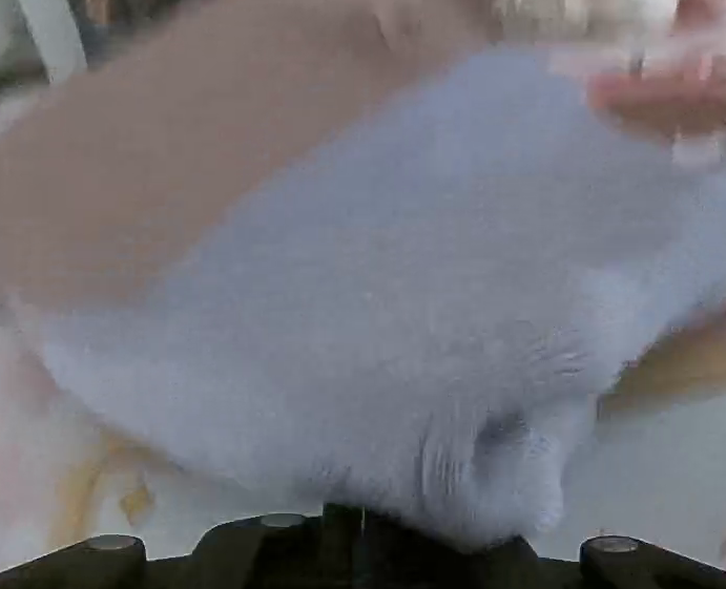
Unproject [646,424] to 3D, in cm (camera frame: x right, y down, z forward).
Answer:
(8.4, 3.9, 22.1)

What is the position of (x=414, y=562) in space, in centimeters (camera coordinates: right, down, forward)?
(0.7, 3.5, 10.0)

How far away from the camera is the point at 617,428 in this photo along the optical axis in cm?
22.4

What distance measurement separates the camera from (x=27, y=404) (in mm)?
284

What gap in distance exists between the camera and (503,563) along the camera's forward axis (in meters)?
0.091

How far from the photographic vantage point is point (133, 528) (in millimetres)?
224

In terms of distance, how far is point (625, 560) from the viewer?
0.289 feet

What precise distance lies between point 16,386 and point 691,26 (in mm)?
397

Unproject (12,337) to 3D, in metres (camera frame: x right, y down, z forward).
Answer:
(-0.153, 0.019, 0.318)

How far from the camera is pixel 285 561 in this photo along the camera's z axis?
0.321 feet

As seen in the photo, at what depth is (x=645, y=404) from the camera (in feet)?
0.733

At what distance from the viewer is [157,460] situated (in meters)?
0.241

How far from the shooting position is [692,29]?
404mm
